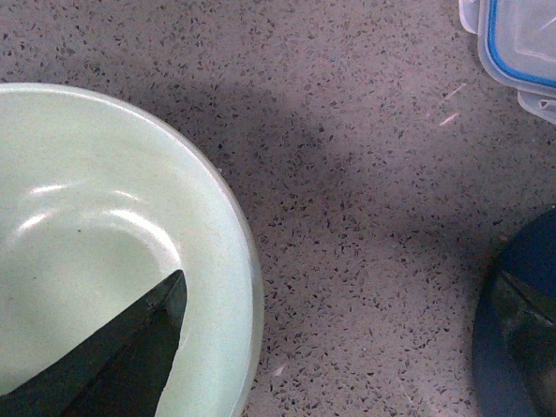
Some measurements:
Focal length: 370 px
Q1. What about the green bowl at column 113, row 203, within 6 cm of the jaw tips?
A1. No

